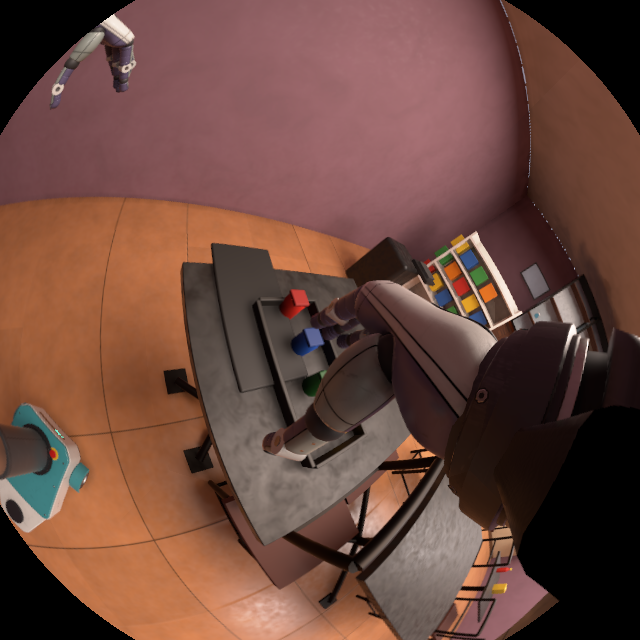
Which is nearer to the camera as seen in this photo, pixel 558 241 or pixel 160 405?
pixel 160 405

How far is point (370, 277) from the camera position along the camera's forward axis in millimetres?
2136

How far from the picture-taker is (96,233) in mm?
832

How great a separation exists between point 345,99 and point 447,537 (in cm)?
264.8

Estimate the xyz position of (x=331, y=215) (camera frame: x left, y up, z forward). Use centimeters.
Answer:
(-12.6, 114.5, 225.5)

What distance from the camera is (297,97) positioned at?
934mm

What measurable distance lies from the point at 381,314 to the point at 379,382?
0.031 metres

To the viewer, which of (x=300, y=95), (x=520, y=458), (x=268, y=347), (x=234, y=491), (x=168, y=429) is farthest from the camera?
(x=300, y=95)

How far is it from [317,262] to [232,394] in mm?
1971

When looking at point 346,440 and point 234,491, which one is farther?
point 346,440

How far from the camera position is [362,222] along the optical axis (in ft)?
8.324

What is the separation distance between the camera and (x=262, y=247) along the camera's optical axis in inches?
69.09

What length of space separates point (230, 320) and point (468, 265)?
2900 mm

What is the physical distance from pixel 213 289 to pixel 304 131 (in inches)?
62.31

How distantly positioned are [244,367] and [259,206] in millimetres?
1891

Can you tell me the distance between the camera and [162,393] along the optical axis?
85.1cm

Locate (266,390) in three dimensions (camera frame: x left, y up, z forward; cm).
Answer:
(8.8, -11.6, 34.8)

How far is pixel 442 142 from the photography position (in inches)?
59.23

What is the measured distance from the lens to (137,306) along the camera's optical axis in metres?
0.925

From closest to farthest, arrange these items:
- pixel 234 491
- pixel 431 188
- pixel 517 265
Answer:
pixel 234 491 < pixel 431 188 < pixel 517 265

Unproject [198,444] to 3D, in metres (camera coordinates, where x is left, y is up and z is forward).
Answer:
(0.589, -0.603, 0.849)

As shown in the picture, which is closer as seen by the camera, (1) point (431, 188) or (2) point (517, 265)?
(1) point (431, 188)

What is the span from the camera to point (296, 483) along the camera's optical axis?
11.56 inches
